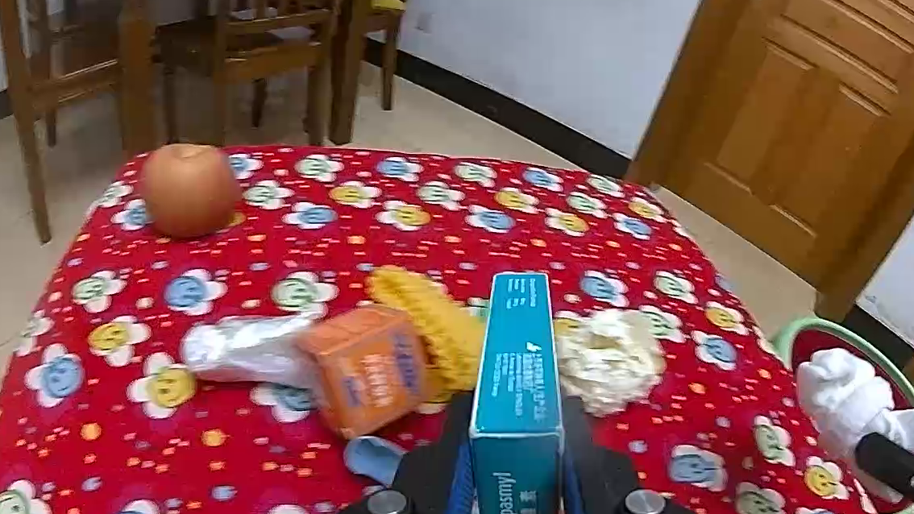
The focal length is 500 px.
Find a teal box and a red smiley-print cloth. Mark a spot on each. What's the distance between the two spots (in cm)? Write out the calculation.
Teal box: at (517, 438), depth ≈ 9.2 cm
Red smiley-print cloth: at (114, 467), depth ≈ 16.3 cm
Gap in the image plane ≈ 20.2 cm
Depth gap = 16.3 - 9.2 = 7.1 cm
Total distance = √(gap in the image plane² + depth gap²) = √(20.2² + 7.1²) = 21.4 cm
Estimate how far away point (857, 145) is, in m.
1.466
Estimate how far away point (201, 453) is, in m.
0.190
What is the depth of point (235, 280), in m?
0.278
